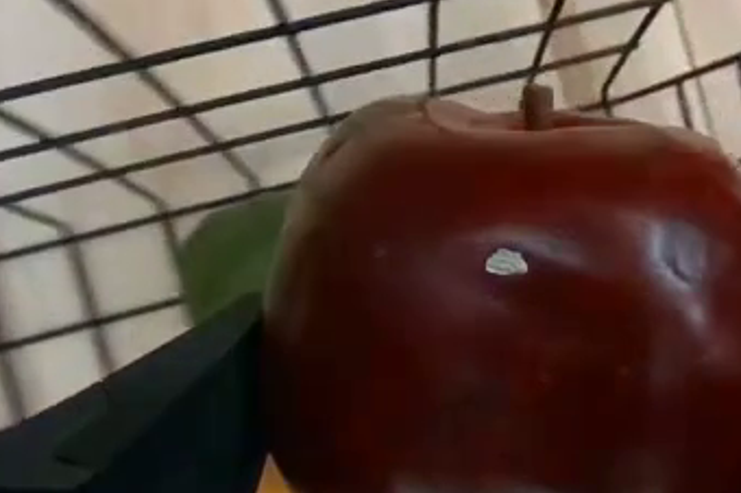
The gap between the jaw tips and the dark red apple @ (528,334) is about 3.3 cm.
